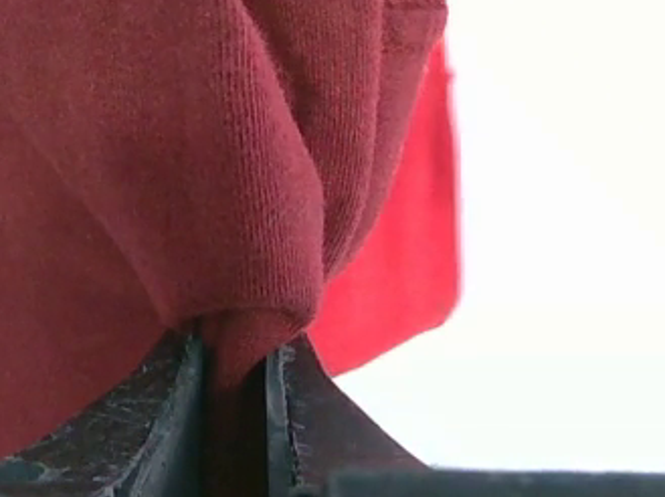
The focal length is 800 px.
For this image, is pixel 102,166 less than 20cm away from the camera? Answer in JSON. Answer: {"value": true}
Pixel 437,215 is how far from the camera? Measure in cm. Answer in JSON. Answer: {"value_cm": 38.9}
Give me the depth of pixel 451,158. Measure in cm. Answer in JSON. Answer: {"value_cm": 39.8}
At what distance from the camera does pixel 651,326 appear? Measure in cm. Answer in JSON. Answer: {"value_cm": 45.8}
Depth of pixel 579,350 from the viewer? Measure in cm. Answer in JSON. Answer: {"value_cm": 48.7}
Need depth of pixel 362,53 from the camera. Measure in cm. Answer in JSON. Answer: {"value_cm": 13.2}
